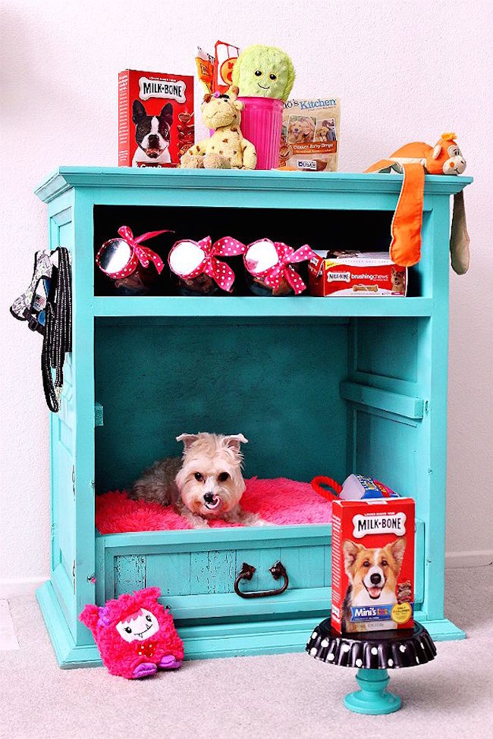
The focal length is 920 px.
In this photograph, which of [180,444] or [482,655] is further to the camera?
[180,444]

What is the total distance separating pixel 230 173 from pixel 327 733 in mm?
1053

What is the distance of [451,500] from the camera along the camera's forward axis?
2621 millimetres

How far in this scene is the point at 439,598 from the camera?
200cm

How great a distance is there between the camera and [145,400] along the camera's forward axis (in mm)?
2363

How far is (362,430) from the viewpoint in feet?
7.80

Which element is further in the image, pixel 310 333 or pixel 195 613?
pixel 310 333

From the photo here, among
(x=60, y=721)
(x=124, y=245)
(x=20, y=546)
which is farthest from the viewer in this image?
(x=20, y=546)

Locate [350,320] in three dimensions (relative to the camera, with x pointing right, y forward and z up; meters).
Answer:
(0.28, 2.45, 0.13)

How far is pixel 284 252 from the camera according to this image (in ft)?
6.17

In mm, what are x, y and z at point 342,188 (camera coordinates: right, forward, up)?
(198, 1896, 374)

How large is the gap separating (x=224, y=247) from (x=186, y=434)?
1.43 ft

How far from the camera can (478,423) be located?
8.58ft

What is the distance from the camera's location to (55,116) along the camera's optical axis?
2287 millimetres

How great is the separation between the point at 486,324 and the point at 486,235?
25 cm

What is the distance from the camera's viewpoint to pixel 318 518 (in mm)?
2045

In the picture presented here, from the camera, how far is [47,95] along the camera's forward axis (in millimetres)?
2279

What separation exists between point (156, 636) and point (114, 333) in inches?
32.4

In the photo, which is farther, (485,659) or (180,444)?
(180,444)

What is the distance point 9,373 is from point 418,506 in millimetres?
1054

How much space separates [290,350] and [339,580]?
92 centimetres

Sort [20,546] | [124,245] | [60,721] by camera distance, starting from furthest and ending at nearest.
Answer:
1. [20,546]
2. [124,245]
3. [60,721]

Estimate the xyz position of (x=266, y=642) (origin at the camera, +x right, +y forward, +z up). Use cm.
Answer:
(4, 190, -56)
